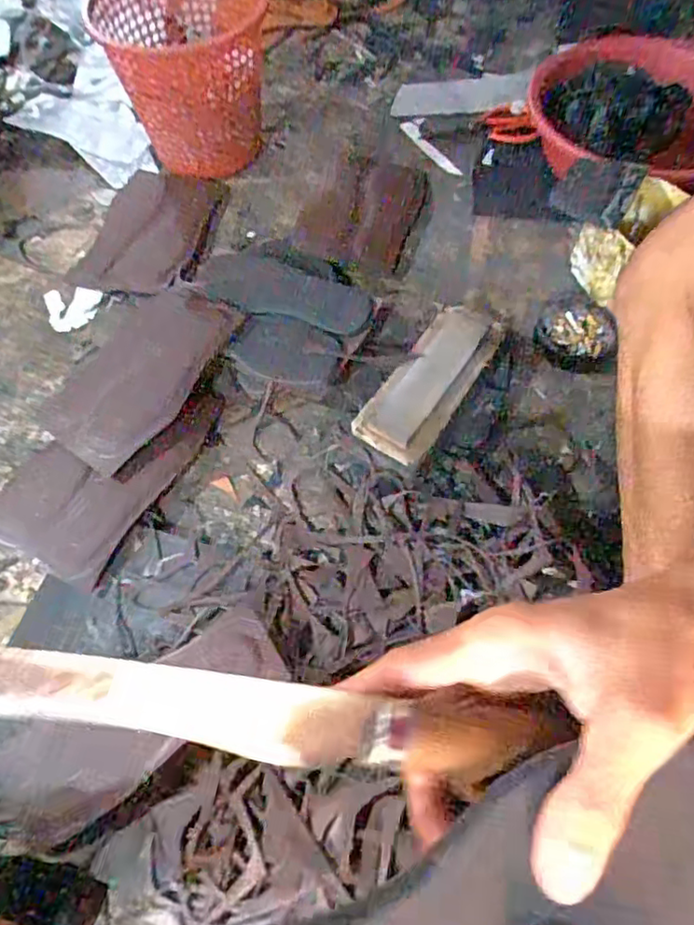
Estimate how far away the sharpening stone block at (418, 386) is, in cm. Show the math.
Edges: (482, 313), (378, 452)
True size: about 20.4 cm
Size in the image = sqrt((482 - 378)^2 + (452 - 313)^2) = 174 px
Focal length: about 610 px
Distance from the camera = focal length * true size / size in the image = 610 * 20.4 / 174 = 71.5 cm
